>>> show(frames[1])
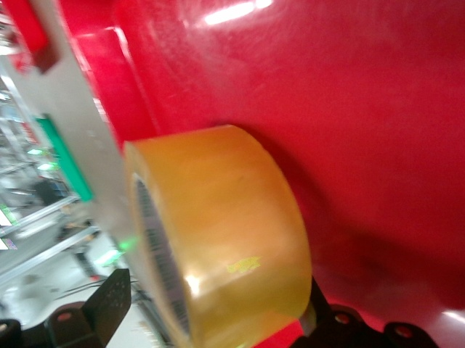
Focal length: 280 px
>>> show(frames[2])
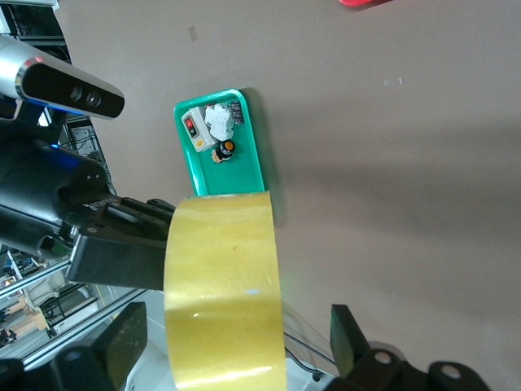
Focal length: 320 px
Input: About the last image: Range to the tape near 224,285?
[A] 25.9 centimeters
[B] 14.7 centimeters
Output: [B] 14.7 centimeters
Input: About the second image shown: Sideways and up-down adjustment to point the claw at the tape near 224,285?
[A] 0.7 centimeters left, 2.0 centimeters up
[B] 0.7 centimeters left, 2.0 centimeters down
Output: [A] 0.7 centimeters left, 2.0 centimeters up
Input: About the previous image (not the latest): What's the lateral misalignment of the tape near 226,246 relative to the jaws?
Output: 0.7 centimeters right
